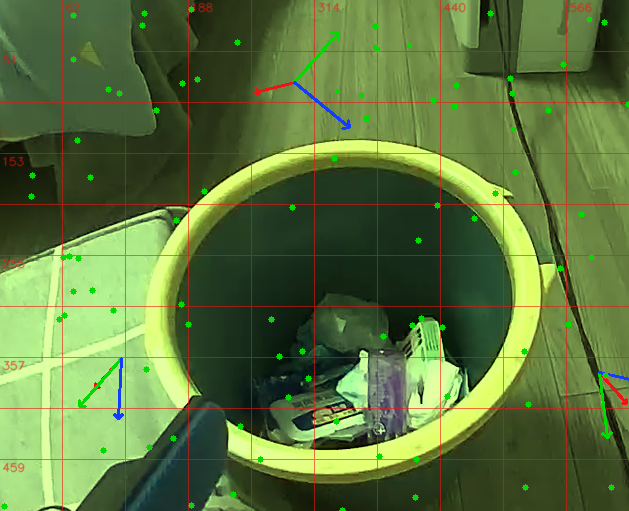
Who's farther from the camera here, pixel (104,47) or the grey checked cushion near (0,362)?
pixel (104,47)

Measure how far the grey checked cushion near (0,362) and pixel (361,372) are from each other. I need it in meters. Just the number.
0.311

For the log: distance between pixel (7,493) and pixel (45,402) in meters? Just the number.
0.075

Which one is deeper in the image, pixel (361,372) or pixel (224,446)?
pixel (361,372)

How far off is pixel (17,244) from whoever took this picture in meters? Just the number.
0.835

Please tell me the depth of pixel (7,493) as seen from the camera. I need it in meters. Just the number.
0.337

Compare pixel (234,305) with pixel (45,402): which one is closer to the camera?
pixel (45,402)

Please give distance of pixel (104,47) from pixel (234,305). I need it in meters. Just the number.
0.367

